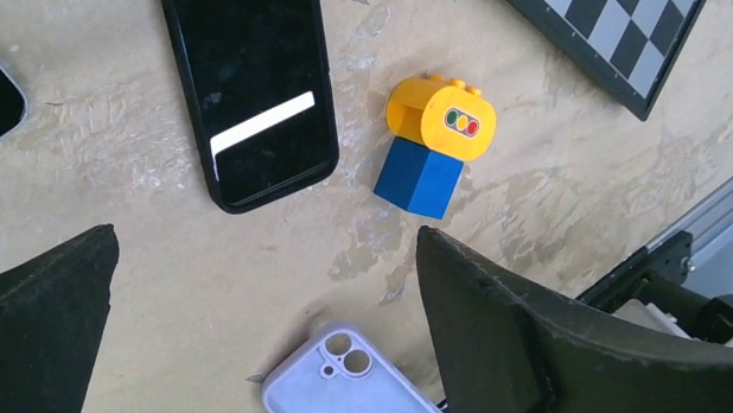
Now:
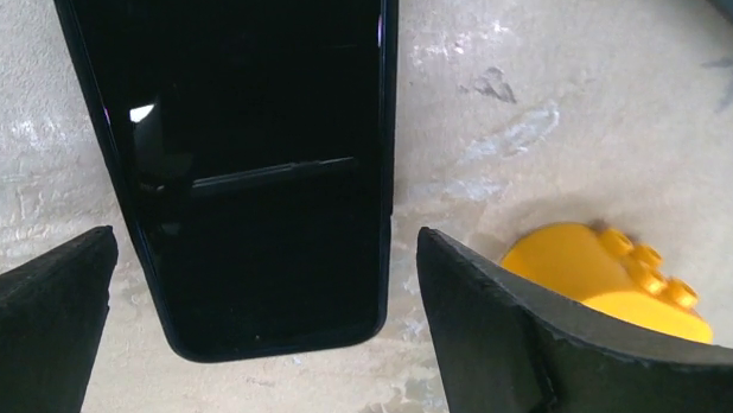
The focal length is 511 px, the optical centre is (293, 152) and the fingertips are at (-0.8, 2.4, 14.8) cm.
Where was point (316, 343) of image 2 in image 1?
[301, 183]
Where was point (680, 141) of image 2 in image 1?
[445, 19]
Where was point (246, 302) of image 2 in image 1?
[260, 153]
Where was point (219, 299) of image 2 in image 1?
[245, 154]
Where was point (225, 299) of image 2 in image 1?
[248, 153]
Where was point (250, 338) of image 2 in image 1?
[265, 186]
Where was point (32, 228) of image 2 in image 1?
[116, 129]
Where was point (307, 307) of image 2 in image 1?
[295, 152]
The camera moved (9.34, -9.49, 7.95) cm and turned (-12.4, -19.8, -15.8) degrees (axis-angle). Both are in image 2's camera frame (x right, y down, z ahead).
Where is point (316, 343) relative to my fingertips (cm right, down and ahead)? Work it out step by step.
Match in image 1: (301, 183)
Lens distortion: small
Corrected for the turn = (301, 183) rotated by (12.4, 19.8, 15.8) degrees = (492, 97)
Shift in y = 97 - 343 = -246 px
Pixels from centre = 97 - 152 = -55 px
Depth = (focal length * move down - pixels from centre * move ahead) / shift = (511 * (-9.49) - (-55) * 7.95) / (-246) = (-4849.39 - (-437.25)) / (-246) = -4412.14 / (-246) = 17.9 cm
Right of the camera = (x - centre x) * depth / focal length = (316 - 293) * 17.9 / 511 = 0.8 cm
Down from the camera = (y - centre y) * depth / focal length = (343 - 152) * 17.9 / 511 = 6.7 cm
From the fingertips = (right, down, depth) - fingertips = (0.8, 6.7, 17.9) - (-0.8, 2.4, 14.8) = (1.6, 4.3, 3.1) cm
Between the fingers? no
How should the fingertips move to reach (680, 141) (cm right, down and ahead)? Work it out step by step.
Match in image 1: (445, 19)
Lens distortion: small
Corrected for the turn = (445, 19) rotated by (12.4, 19.8, 15.8) degrees = (755, -60)
Shift in y = -60 - 141 = -201 px
Pixels from centre = -60 - 152 = -212 px
Depth = (focal length * move down - pixels from centre * move ahead) / shift = (511 * (-9.49) - (-212) * 7.95) / (-201) = (-4849.39 - (-1685.4)) / (-201) = -3163.99 / (-201) = 15.7 cm
Right of the camera = (x - centre x) * depth / focal length = (680 - 293) * 15.7 / 511 = 11.9 cm
Down from the camera = (y - centre y) * depth / focal length = (141 - 152) * 15.7 / 511 = -0.3 cm
From the fingertips = (right, down, depth) - fingertips = (11.9, -0.3, 15.7) - (-0.8, 2.4, 14.8) = (12.7, -2.7, 0.9) cm
Between the fingers? no
